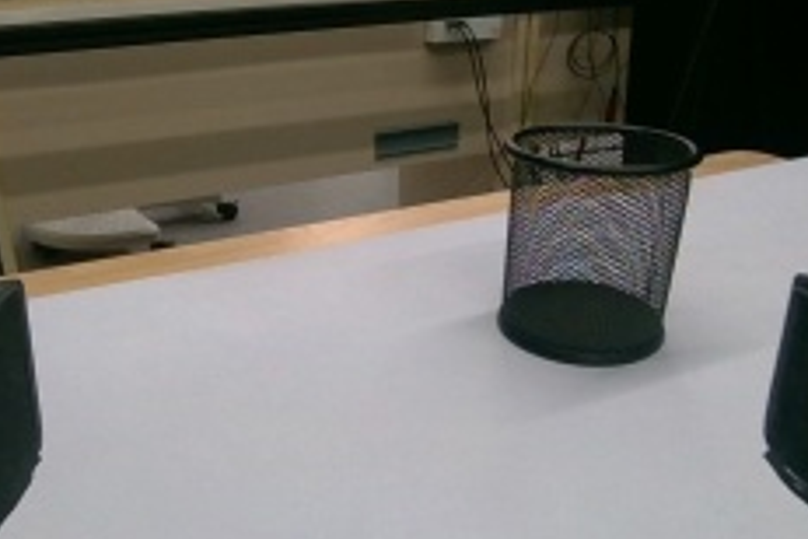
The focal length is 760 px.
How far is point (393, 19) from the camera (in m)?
1.234
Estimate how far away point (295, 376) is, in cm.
36.1
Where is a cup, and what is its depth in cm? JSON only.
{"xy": [599, 176], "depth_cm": 32.3}
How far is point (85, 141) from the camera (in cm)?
143.5
